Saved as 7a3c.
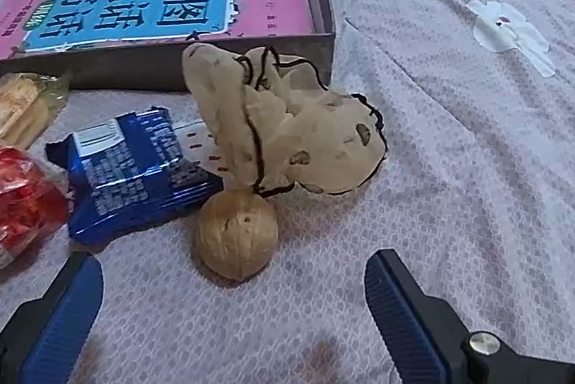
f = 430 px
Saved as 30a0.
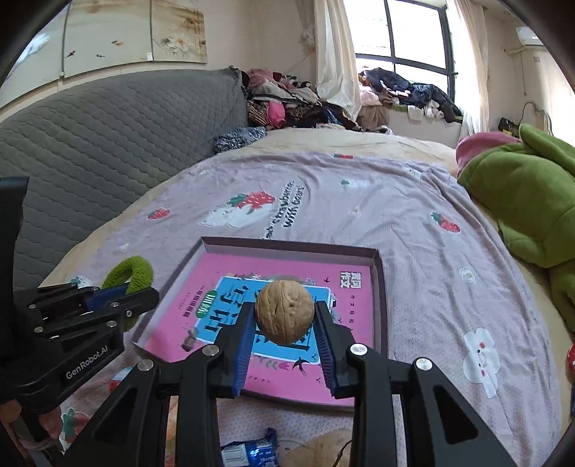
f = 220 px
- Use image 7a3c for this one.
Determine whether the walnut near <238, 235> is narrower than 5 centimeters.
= yes
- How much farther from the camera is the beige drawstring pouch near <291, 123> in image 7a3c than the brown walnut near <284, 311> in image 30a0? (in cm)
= 4.2
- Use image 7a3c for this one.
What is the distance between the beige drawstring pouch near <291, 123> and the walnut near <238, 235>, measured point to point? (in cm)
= 4.5
